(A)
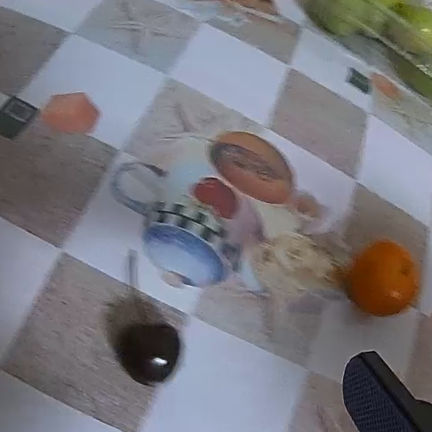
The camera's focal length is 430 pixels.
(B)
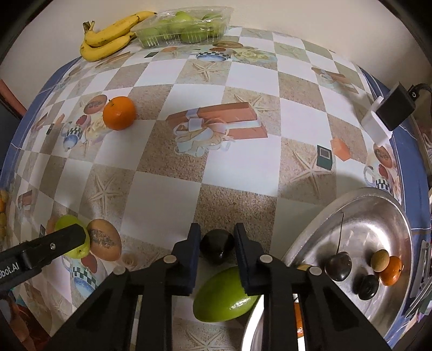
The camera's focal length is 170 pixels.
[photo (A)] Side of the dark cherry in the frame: left.
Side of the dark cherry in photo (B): right.
